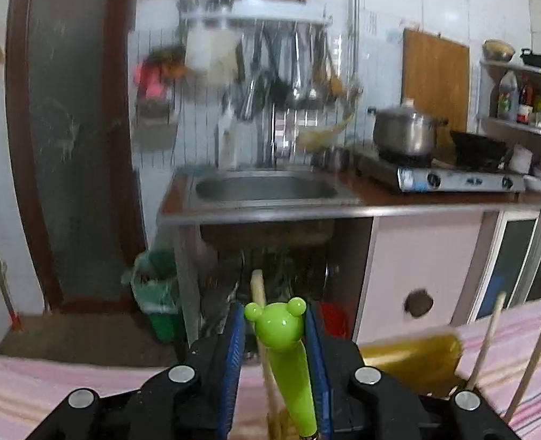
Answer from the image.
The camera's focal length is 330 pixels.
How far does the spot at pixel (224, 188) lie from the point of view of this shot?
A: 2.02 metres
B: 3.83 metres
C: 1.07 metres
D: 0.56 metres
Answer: C
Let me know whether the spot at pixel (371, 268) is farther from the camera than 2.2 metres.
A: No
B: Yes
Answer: A
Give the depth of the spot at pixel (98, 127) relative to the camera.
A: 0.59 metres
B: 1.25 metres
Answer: B
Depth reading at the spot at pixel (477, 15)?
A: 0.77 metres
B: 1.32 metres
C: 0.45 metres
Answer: B
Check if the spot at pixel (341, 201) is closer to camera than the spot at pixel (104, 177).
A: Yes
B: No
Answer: A
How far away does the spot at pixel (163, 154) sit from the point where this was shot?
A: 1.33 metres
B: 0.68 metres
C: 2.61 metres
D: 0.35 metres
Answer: A
